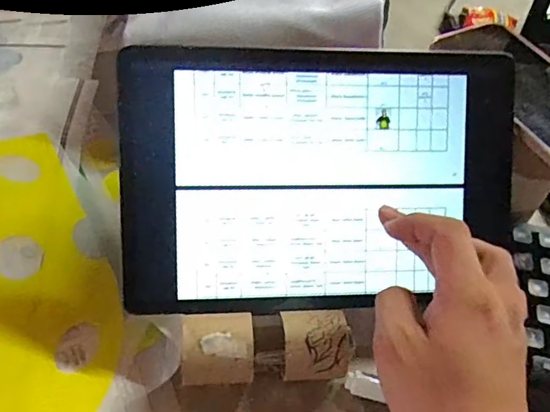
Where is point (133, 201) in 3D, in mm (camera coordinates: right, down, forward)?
(-86, -3, 311)

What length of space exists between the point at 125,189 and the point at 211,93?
0.078 meters

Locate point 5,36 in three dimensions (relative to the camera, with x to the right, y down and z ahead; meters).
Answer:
(-0.280, -0.176, 0.532)

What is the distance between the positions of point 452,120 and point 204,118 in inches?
6.25

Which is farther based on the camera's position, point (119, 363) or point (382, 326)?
point (119, 363)

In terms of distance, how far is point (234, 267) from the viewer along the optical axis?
322 mm

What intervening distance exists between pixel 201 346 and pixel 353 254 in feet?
0.362

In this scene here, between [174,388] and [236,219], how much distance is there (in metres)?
0.117

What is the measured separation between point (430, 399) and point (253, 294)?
0.129 meters

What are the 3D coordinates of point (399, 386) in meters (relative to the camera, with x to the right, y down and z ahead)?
(0.059, 0.086, 0.243)

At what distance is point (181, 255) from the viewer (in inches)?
12.50

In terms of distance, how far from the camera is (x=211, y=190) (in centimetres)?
31.8

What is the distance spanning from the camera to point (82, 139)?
0.429 metres

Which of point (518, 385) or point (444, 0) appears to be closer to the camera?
point (518, 385)

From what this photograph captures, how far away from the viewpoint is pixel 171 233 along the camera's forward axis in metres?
0.316

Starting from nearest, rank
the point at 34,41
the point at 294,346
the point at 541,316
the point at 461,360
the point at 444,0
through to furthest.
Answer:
1. the point at 461,360
2. the point at 294,346
3. the point at 541,316
4. the point at 34,41
5. the point at 444,0

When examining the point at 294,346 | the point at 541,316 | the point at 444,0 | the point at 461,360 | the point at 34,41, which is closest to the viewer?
the point at 461,360

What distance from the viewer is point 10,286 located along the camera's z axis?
355mm

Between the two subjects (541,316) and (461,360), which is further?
(541,316)

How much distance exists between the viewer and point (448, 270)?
253mm

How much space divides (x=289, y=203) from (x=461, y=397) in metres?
0.148

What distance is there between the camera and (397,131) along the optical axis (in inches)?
12.87

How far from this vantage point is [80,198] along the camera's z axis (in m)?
0.401
